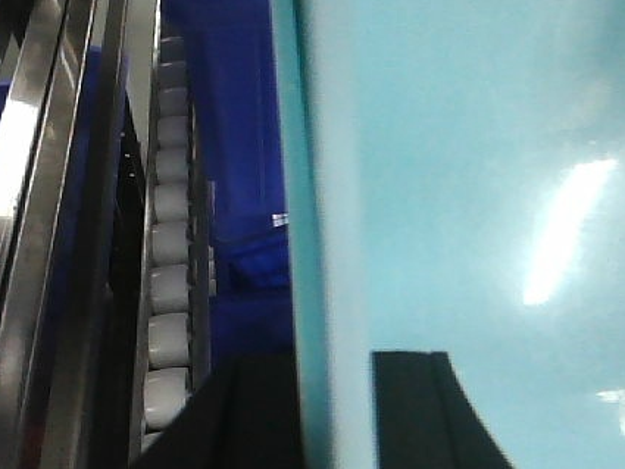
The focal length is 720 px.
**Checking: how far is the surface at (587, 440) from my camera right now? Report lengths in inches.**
About 8.9 in from the camera.

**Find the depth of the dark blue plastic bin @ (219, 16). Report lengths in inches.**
The depth is 17.3 in.

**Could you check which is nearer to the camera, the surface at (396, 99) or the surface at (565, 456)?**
Closer: the surface at (396, 99)

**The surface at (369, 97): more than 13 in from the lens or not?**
no

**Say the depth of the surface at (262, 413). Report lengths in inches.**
The surface at (262, 413) sits about 3.7 in away.

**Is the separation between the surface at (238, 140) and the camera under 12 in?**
no

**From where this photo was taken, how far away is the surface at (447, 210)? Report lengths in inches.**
8.1 in from the camera.

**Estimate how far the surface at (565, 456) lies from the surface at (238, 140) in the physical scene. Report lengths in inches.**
Around 13.3 in.

